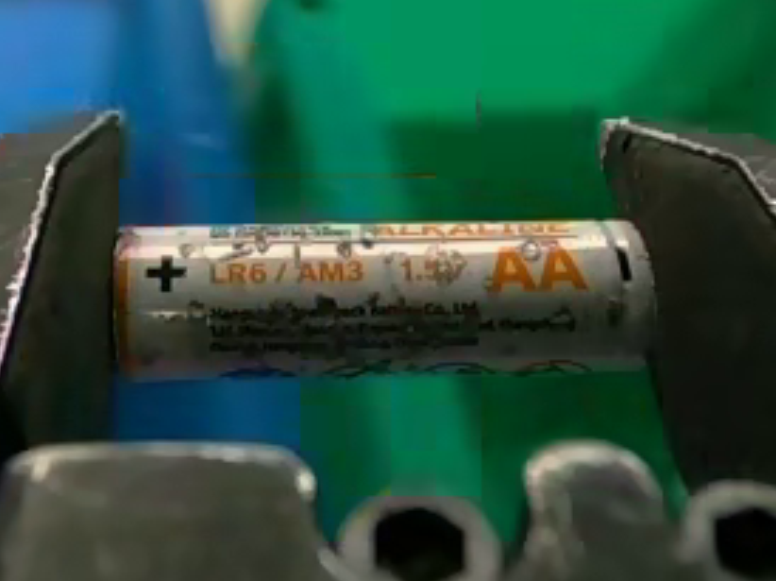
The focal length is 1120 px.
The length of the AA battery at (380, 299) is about 46 mm.
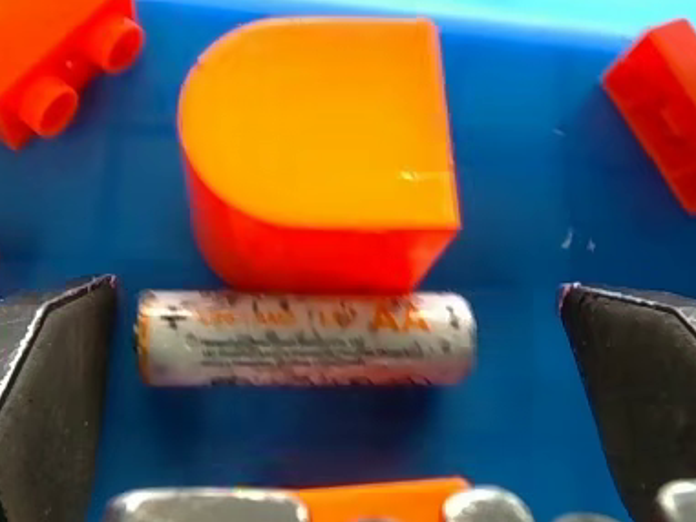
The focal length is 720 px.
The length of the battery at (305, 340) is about 50 mm.
